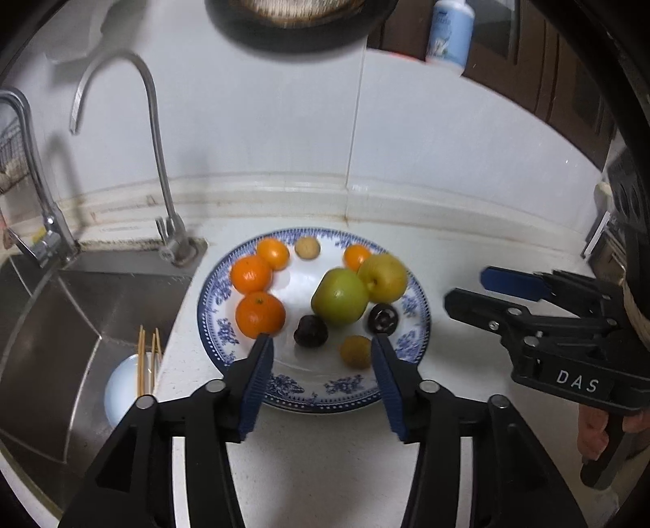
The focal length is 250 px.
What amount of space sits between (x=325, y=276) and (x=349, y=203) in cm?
17.6

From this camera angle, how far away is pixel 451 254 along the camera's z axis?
1.056 ft

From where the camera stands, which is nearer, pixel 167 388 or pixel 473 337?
pixel 167 388

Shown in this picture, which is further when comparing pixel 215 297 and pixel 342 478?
pixel 215 297

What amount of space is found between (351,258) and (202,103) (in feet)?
0.906

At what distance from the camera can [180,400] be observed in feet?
0.234

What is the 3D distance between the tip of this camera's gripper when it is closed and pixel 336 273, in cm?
8.0

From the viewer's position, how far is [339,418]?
15.7cm

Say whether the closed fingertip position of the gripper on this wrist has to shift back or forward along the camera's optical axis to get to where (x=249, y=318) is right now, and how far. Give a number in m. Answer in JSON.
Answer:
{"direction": "forward", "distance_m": 0.052}

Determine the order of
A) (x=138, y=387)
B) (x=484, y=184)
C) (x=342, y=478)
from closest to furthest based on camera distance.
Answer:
(x=342, y=478) → (x=138, y=387) → (x=484, y=184)

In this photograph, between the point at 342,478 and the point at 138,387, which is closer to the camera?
the point at 342,478

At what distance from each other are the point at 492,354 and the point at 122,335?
58.6 cm

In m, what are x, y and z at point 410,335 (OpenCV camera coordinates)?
(0.078, 0.052, 0.205)

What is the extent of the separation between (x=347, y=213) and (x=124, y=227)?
368 mm

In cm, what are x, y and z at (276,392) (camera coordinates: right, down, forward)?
(-3.1, 8.1, 15.8)

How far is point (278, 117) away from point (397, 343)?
0.954ft

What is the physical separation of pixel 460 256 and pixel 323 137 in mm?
252

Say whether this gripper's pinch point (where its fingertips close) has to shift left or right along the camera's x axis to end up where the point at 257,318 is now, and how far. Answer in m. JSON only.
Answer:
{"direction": "left", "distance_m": 0.048}

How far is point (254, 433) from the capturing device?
14.3cm

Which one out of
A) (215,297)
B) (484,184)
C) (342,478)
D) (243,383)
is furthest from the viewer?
(484,184)

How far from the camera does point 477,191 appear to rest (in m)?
0.338

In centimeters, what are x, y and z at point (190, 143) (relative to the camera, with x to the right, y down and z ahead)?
(-18.1, -18.2, 27.6)

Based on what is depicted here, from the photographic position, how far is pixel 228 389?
75 millimetres

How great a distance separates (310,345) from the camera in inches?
7.27

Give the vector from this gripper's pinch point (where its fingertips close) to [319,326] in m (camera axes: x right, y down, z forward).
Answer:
(-0.002, 0.004, 0.061)

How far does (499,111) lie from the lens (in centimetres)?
23.8

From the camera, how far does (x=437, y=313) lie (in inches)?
9.43
